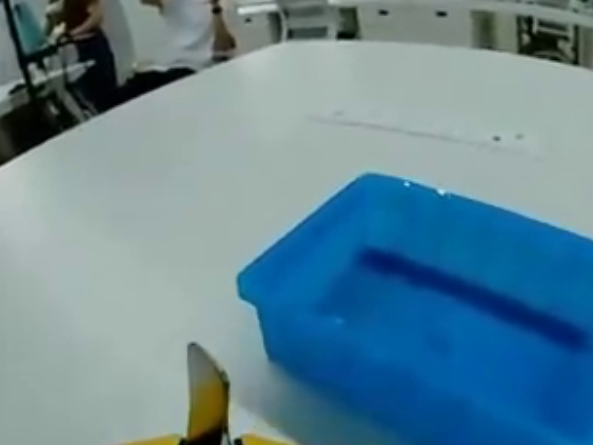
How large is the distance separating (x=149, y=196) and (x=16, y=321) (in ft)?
0.593

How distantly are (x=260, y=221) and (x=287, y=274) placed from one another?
12.0 centimetres

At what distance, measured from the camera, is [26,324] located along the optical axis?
0.238 metres

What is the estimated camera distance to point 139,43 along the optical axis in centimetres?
330.7

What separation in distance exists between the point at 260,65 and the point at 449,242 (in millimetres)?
729

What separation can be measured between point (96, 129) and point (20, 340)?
0.498m

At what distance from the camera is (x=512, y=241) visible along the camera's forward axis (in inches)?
7.91

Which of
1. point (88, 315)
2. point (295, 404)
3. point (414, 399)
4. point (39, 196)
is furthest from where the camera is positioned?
point (39, 196)

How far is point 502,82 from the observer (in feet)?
1.939

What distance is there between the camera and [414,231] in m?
0.239

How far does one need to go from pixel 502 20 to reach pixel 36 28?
3.683 metres

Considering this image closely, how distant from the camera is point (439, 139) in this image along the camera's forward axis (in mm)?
421

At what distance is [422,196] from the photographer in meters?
0.228

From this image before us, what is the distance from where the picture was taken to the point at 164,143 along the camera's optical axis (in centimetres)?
50.5

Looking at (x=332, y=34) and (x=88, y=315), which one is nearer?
(x=88, y=315)

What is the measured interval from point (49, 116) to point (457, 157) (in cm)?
194.8

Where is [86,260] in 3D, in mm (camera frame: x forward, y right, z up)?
(300, -167, -31)

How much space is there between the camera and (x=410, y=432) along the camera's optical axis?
15.7 cm

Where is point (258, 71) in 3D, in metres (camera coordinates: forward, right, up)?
(0.795, -0.067, 0.306)

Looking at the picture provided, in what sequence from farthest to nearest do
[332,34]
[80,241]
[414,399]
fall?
[332,34]
[80,241]
[414,399]

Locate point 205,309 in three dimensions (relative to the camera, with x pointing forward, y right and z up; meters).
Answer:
(0.243, -0.054, -0.053)

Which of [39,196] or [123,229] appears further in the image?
[39,196]
